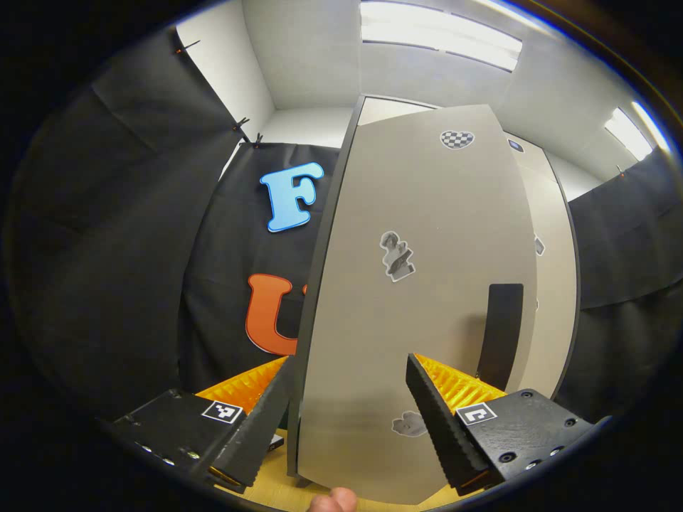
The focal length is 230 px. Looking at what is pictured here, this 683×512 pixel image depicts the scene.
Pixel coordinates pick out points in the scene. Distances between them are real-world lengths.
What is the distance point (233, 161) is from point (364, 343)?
3.308ft

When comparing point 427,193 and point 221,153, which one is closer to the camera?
point 427,193

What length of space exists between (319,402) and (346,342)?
10.9cm

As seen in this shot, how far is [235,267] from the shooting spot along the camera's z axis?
0.744 metres

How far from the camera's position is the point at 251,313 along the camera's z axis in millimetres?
704

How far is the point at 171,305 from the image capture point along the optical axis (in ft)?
1.802

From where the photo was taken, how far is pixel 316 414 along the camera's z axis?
0.773 ft

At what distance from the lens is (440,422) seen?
0.066 metres

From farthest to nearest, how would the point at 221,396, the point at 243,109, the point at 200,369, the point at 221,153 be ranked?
1. the point at 243,109
2. the point at 221,153
3. the point at 200,369
4. the point at 221,396

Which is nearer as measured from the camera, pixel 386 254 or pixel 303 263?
pixel 386 254

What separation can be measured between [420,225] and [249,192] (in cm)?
81.0

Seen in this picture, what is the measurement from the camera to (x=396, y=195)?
0.287 metres

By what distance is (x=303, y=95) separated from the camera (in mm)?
1501

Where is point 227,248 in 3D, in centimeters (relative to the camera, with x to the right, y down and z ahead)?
(-41.4, -3.1, 74.9)

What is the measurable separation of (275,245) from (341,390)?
67.4 centimetres

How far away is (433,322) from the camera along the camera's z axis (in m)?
0.224

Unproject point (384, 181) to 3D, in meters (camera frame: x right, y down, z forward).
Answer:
(0.059, -0.120, 0.301)

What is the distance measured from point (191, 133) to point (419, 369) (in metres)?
0.929

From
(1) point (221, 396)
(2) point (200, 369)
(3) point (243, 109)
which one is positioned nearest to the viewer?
(1) point (221, 396)

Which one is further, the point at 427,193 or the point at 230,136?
the point at 230,136

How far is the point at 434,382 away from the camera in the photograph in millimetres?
98

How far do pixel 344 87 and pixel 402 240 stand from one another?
6.252 ft

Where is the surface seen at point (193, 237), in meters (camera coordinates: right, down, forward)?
(-0.516, -0.072, 0.666)
